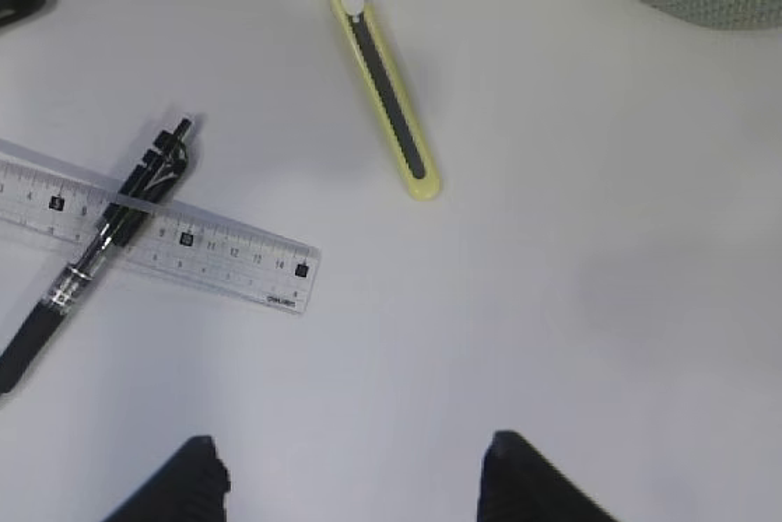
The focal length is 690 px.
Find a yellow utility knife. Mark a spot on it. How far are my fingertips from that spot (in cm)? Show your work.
Where the fingertips would meet: at (349, 454), depth ≈ 12.1 cm
Yellow utility knife: at (391, 104), depth ≈ 29.0 cm
Forward = object depth - fingertip depth = 29.0 - 12.1 = 16.9 cm
Right of the fingertips ≈ 1.6 cm
Down from the fingertips ≈ -11.2 cm
Distance = √(forward² + right² + down²) = √(16.9² + 1.6² + (-11.2)²) = 20.3 cm
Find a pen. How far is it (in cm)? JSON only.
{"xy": [161, 168], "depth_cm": 27.7}
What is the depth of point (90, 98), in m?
0.28
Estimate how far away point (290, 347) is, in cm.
30.0
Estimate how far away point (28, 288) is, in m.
0.28
